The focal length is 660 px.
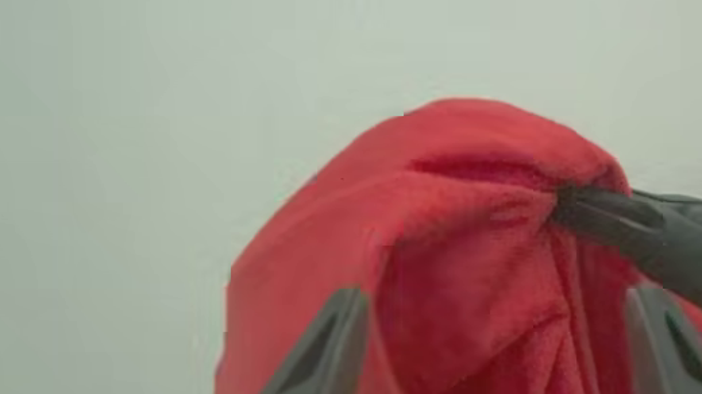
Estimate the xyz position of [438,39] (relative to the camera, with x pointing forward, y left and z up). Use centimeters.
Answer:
(61.5, -8.1, 14.2)

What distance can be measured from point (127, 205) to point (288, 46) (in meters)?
0.180

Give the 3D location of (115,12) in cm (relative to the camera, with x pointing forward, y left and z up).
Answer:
(52.9, 16.3, 12.9)

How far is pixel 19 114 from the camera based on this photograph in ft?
1.728

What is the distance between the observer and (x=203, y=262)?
1.961ft

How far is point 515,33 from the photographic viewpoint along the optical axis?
0.638 metres

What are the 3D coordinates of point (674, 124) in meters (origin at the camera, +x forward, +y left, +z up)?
(0.737, -0.380, 0.090)

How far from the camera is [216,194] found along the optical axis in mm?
587

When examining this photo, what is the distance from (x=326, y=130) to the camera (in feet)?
1.978

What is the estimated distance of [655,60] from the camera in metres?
0.704

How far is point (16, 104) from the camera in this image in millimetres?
525

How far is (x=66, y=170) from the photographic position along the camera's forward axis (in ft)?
1.790

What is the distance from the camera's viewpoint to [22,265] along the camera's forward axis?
21.74 inches
